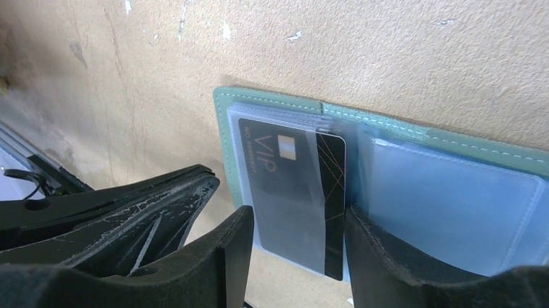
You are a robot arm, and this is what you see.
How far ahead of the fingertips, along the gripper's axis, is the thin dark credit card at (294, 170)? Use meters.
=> 0.011 m
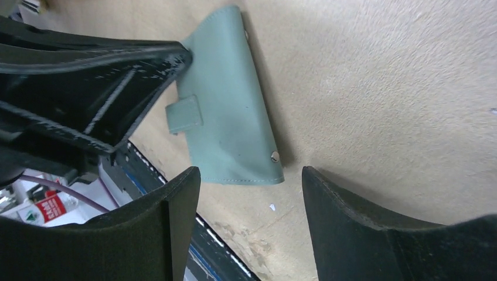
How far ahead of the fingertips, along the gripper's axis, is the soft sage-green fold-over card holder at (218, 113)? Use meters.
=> 0.036 m
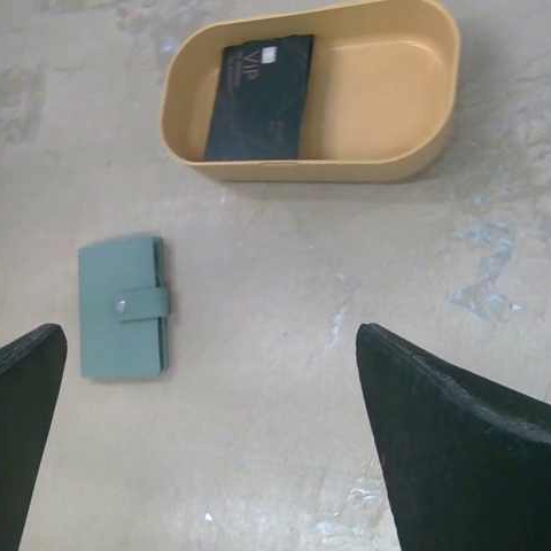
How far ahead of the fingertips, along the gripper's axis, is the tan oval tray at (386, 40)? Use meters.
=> 0.241 m
